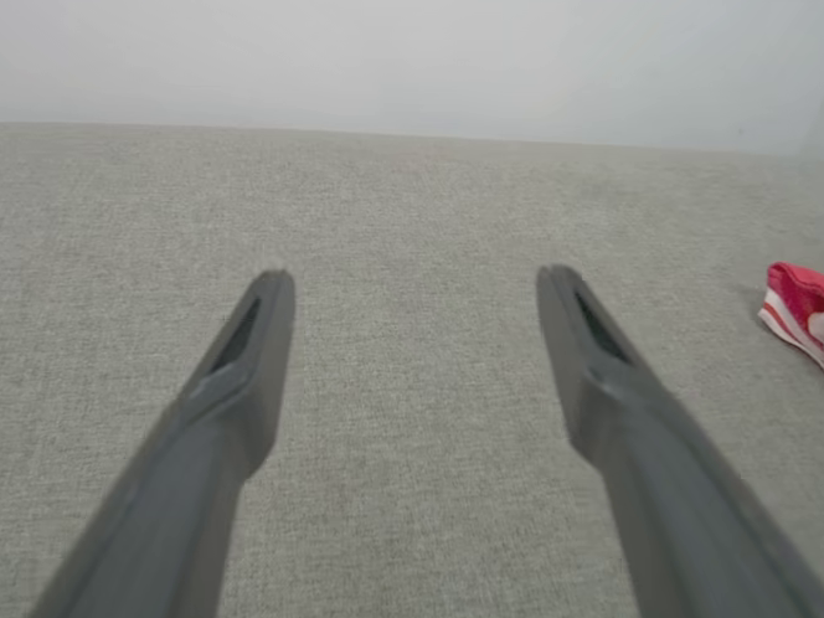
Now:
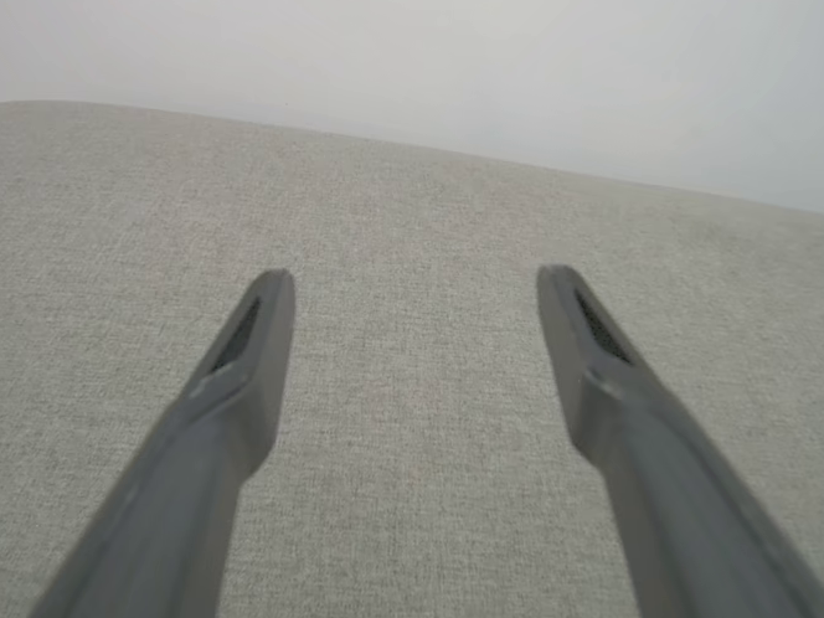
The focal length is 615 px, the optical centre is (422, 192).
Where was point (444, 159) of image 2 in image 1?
[309, 143]
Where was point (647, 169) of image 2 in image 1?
[539, 124]
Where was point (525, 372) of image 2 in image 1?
[393, 387]
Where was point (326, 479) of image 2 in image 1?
hidden
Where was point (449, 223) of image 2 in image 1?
[310, 219]
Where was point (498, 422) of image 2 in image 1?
[360, 455]
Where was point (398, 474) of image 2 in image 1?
[238, 546]
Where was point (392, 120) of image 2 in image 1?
[263, 103]
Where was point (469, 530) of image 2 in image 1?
[325, 601]
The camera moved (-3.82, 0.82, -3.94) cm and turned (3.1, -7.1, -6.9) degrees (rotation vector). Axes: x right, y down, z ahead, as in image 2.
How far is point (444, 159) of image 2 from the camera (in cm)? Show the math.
Match in image 1: (309, 143)
Lens distortion: small
Without the rotation = (309, 143) rotated by (-3.1, 7.1, 6.9) degrees = (391, 168)
Shift in x = 391 - 444 = -53 px
Pixels from centre = 391 - 422 = -31 px
Depth = (focal length × move right - pixels from centre × move ahead) / shift = (615 × (-3.82) - (-31) × (-3.94)) / (-53) = (-2349.3 - 122.14) / (-53) = -2471.44 / (-53) = 46.6 cm
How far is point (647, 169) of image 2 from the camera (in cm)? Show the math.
Match in image 1: (539, 124)
Lens distortion: small
Without the rotation = (539, 124) rotated by (-3.1, 7.1, 6.9) degrees = (625, 175)
Shift in x = 625 - 647 = -22 px
Pixels from centre = 625 - 422 = 203 px
Depth = (focal length × move right - pixels from centre × move ahead) / shift = (615 × (-3.82) - 203 × (-3.94)) / (-22) = (-2349.3 - (-799.82)) / (-22) = -1549.48 / (-22) = 70.4 cm
